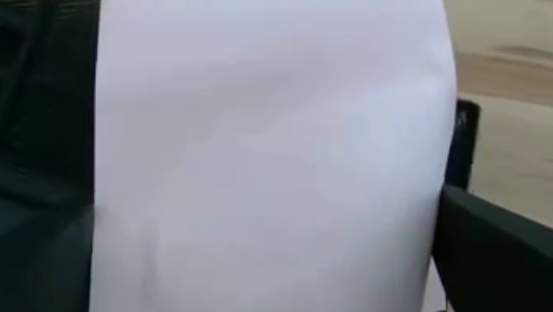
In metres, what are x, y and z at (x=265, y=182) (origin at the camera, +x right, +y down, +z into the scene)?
(-0.003, 0.005, 0.106)

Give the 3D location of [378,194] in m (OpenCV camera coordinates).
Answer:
(0.020, 0.007, 0.108)

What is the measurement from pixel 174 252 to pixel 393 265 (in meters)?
0.044

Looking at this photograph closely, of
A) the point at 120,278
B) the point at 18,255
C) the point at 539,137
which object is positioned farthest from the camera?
the point at 539,137

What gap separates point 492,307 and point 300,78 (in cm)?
5.3

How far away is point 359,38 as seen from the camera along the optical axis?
0.361 feet

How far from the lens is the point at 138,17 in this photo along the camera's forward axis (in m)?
0.106

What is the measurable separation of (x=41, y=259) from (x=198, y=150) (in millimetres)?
39

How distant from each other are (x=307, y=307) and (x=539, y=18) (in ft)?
0.571

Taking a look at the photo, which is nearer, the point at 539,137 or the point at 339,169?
the point at 339,169

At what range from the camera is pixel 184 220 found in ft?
0.342

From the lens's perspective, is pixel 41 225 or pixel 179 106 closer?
pixel 41 225

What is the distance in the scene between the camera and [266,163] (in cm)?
10.6

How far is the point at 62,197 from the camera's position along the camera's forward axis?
19.4 centimetres

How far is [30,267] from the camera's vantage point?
0.071 metres

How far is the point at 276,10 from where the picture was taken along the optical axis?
0.356 feet

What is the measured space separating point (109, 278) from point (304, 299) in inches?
1.52

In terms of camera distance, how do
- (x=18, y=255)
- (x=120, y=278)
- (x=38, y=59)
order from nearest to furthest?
1. (x=18, y=255)
2. (x=120, y=278)
3. (x=38, y=59)

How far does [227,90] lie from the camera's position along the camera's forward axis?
10.6cm

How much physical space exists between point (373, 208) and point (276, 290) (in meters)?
0.025

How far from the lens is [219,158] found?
0.105 metres

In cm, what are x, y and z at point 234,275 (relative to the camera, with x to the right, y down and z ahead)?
(-0.9, 2.4, 10.6)

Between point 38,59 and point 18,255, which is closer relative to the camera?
point 18,255
